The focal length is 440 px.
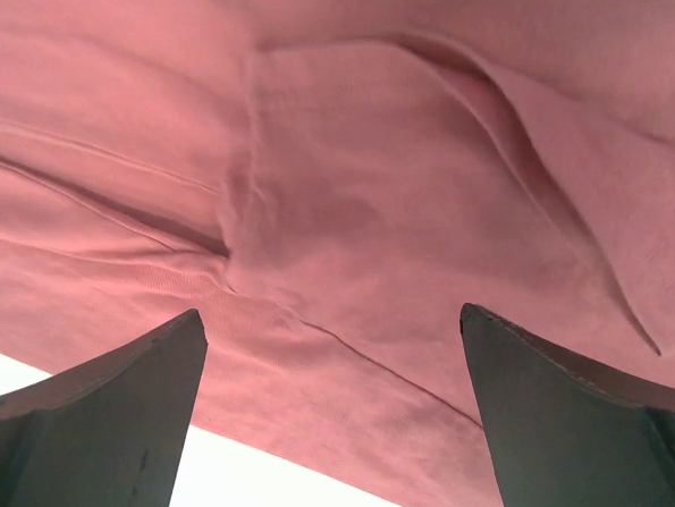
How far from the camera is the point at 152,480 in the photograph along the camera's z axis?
0.338ft

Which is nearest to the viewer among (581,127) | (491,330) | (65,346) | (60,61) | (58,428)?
(58,428)

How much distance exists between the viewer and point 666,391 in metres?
0.076

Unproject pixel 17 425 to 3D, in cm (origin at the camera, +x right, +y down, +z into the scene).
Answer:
(-4.5, 2.4, 6.1)

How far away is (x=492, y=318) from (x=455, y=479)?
133mm

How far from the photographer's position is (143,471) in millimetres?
99

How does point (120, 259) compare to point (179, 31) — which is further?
point (120, 259)

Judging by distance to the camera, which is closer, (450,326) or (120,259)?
(450,326)

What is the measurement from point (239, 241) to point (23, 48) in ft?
0.448

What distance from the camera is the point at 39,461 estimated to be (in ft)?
0.213

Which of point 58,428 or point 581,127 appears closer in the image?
point 58,428

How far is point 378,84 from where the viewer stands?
0.533 feet

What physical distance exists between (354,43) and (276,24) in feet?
0.103

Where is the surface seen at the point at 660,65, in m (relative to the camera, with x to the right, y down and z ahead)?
(0.101, -0.059, 0.137)

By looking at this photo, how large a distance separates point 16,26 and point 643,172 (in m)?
0.269

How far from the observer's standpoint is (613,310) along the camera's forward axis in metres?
0.167

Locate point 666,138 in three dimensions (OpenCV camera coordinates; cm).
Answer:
(10.8, -3.7, 14.4)

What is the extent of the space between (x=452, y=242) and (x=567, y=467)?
104 millimetres

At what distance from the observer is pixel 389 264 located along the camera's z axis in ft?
0.609

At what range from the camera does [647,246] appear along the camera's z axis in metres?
0.156

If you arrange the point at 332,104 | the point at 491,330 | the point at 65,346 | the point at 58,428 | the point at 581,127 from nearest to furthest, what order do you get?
the point at 58,428 → the point at 491,330 → the point at 581,127 → the point at 332,104 → the point at 65,346

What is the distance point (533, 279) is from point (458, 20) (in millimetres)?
98

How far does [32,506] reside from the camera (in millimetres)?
65
